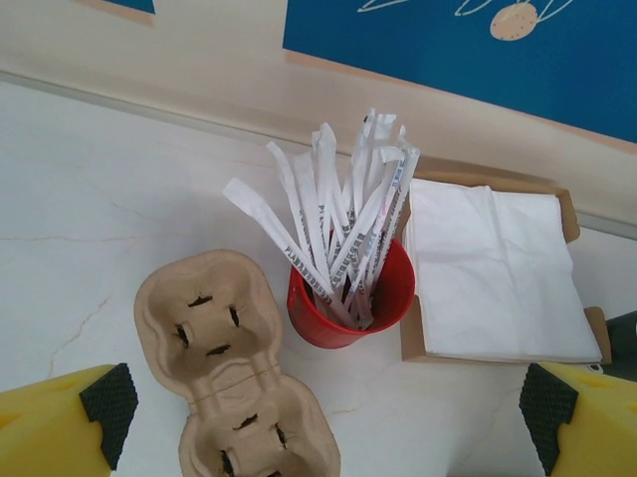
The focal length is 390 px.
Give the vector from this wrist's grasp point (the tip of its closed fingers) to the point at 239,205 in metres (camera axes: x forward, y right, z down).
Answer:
(0.153, -0.052, -0.055)

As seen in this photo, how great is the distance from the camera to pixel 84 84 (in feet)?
1.544

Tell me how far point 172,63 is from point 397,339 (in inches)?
15.21

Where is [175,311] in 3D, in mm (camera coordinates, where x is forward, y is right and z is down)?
(331, -121, 62)

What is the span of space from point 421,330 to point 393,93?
0.247 m

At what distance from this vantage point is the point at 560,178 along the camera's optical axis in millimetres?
498

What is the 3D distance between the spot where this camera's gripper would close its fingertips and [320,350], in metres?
0.323

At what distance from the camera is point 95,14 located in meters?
0.379

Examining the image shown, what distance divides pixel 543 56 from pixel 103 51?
443mm

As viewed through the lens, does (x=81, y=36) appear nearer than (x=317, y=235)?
No

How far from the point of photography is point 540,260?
0.447m

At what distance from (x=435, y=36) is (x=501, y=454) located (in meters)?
0.416

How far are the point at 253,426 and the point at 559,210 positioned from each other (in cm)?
43.0

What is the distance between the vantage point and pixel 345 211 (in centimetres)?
30.9

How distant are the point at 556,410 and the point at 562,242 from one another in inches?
17.86

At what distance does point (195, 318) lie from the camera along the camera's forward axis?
338 millimetres

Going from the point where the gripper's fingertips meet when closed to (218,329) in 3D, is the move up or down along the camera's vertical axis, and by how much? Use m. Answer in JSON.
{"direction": "down", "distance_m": 0.045}

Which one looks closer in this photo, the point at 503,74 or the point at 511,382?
the point at 503,74

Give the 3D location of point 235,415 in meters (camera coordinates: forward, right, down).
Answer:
(0.294, -0.063, 0.135)

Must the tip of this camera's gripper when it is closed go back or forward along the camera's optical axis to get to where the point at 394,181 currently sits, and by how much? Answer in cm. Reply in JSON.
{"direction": "forward", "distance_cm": 18.4}

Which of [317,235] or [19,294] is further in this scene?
[19,294]

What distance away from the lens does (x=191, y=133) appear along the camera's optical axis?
0.475 m

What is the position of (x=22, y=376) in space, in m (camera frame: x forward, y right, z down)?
(0.348, -0.267, 0.124)

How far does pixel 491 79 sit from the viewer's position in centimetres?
37.9

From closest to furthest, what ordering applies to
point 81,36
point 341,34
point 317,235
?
point 317,235 < point 341,34 < point 81,36

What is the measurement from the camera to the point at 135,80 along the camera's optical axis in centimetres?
45.3

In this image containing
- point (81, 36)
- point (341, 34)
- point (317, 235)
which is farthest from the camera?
point (81, 36)
